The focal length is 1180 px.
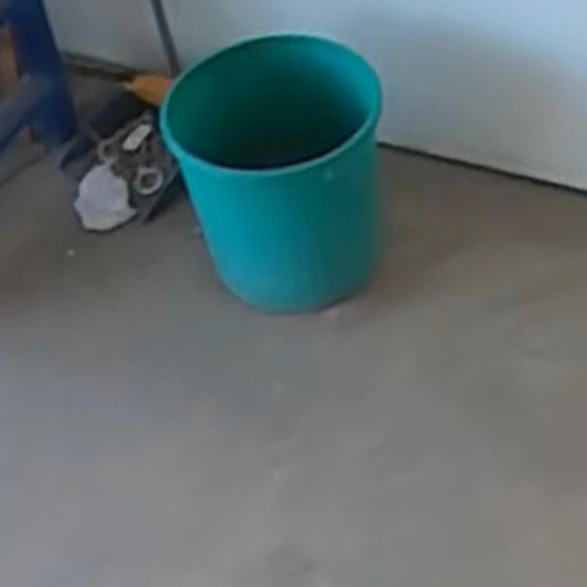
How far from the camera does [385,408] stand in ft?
6.122

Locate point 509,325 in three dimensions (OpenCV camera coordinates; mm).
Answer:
(355, 53, 1924)

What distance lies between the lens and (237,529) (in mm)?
1783

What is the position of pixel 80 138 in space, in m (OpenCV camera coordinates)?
(-0.412, -0.301, 2.274)

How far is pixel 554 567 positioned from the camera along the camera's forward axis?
1.641m

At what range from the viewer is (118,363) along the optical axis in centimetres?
204.3

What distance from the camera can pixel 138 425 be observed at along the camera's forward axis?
6.497 feet

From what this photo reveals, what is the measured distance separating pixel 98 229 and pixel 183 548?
0.708 meters

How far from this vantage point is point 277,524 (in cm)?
175.0

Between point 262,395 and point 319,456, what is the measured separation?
16.1cm

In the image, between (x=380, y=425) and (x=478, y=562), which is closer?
(x=478, y=562)

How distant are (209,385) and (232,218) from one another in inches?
12.08

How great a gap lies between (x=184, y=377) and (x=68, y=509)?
28.4 cm

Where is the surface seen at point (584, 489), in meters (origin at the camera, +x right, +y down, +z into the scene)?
(0.423, 0.285, 1.717)

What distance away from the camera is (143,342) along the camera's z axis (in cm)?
206.4

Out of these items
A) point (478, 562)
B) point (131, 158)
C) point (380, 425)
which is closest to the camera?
point (478, 562)

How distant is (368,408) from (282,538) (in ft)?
0.856

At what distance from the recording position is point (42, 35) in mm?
2297

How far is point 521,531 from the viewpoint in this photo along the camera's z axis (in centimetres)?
167.6

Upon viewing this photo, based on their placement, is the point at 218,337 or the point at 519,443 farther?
the point at 218,337

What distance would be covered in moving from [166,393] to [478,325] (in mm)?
533

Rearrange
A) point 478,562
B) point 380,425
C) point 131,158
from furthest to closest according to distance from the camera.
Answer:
point 131,158 → point 380,425 → point 478,562

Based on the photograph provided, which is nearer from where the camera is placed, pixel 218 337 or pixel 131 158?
pixel 218 337
